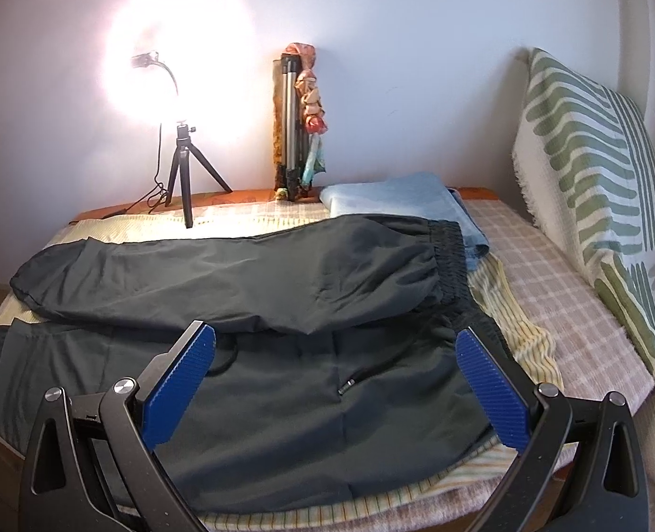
- Estimate how far from the lens the folded light-blue cloth @ column 403, row 200 is.
A. 0.243m
B. 0.514m
- B
- Estimate how far from the lens the bed @ column 568, row 303 is.
A. 0.344m
B. 1.472m
C. 0.712m
D. 3.046m
- A
- Estimate how far from the lens the folded tripod @ column 292, row 129 is.
A. 0.508m
B. 0.306m
C. 0.845m
D. 0.184m
- A
- Estimate how far from the lens pixel column 420, row 369 is.
A. 0.178m
B. 0.271m
C. 0.624m
D. 0.411m
- B
- Estimate how far from the lens pixel column 174, row 52 is.
A. 0.201m
B. 0.847m
C. 0.413m
- C
